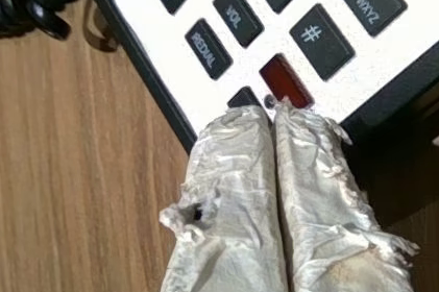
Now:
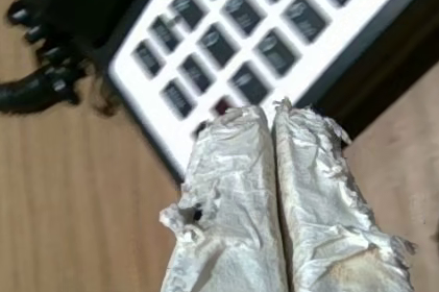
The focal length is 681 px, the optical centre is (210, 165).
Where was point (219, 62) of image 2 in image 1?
[273, 1]
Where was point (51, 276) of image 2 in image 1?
[30, 248]
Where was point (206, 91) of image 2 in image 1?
[252, 43]
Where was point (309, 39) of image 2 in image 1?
out of view
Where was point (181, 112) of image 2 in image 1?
[209, 69]
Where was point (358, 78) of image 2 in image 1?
out of view
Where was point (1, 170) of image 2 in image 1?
out of view
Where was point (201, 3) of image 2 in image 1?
out of view
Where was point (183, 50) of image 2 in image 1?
out of view
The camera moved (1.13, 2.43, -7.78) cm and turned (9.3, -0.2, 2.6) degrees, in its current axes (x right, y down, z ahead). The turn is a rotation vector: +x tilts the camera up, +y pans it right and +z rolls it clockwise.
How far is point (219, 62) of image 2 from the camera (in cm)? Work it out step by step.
In image 1: (273, 1)
Lens distortion: small
Without the rotation = (273, 1) rotated by (-9.3, 0.2, -2.6) degrees = (269, 112)
Shift in x = 269 − 219 = 50 px
Pixels from centre = 269 − 210 = 59 px
Depth = (focal length × move right − pixels from centre × move ahead) / shift = (681 × 1.13 − 59 × (-7.78)) / 50 = (769.53 − (-459.02)) / 50 = 1228.55 / 50 = 24.6 cm
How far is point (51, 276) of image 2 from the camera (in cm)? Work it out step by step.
In image 1: (30, 248)
Lens distortion: small
Without the rotation = (30, 248) rotated by (-9.3, 0.2, -2.6) degrees = (33, 372)
Shift in y = 372 − 276 = 96 px
Pixels from centre = 372 − 165 = 207 px
Depth = (focal length × move down − pixels from centre × move ahead) / shift = (681 × 2.43 − 207 × (-7.78)) / 96 = (1654.83 − (-1610.46)) / 96 = 3265.29 / 96 = 34.0 cm
